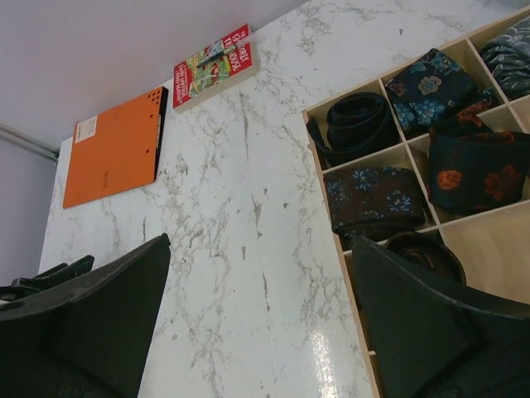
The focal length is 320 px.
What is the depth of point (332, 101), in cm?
46.4
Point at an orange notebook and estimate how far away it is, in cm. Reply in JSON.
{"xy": [114, 157], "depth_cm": 73.7}
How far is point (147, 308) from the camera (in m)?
0.121
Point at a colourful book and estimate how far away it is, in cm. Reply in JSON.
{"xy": [227, 62], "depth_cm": 64.5}
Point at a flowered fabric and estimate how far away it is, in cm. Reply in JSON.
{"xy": [376, 202], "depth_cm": 36.4}
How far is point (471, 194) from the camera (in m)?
0.317
